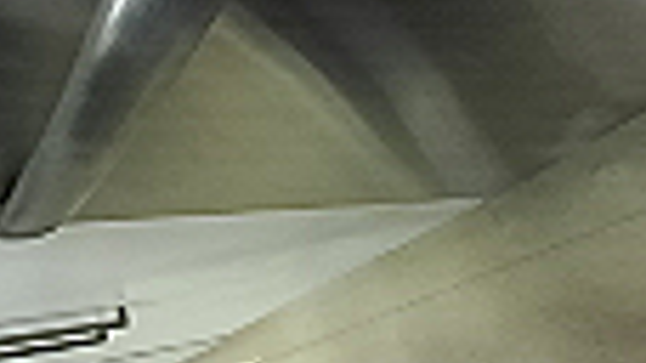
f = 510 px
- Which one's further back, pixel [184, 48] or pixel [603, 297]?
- pixel [603, 297]
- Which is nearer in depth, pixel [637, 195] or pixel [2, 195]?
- pixel [2, 195]
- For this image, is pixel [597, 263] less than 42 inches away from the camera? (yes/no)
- yes
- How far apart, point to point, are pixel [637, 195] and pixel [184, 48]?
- 29.8 inches
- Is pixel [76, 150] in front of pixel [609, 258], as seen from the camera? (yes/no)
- yes
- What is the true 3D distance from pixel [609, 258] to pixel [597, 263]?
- 0.8 inches
